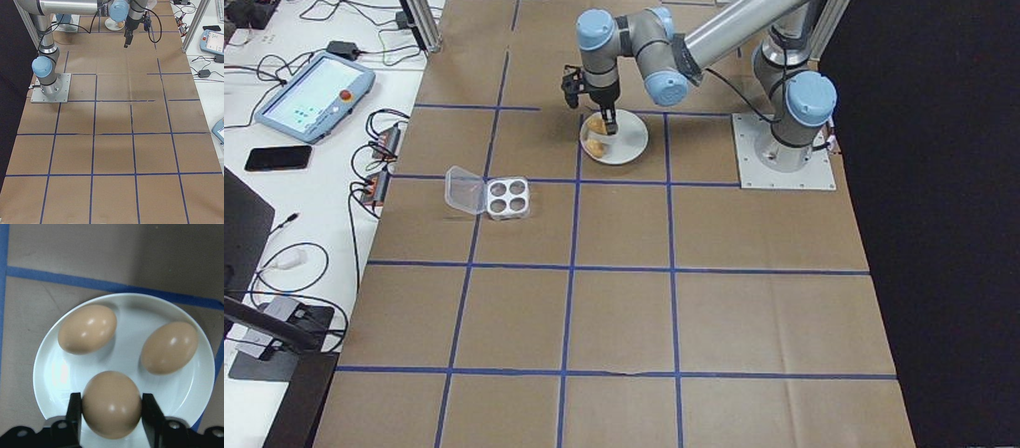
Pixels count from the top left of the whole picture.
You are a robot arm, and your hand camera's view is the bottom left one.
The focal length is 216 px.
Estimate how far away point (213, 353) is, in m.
0.229
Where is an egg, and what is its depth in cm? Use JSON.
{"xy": [111, 403], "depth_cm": 13.5}
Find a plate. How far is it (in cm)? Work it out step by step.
Pixel: (51, 378)
Edge pixels: (37, 353), (213, 362)
Apparent span = √((213 − 37)² + (362 − 353)²) = 176 px
Actual span ≈ 17.3 cm
Depth = focal length × actual span / apparent span = 216 × 17.3 / 176 = 21.2 cm
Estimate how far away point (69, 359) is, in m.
0.228
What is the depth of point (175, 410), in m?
0.241
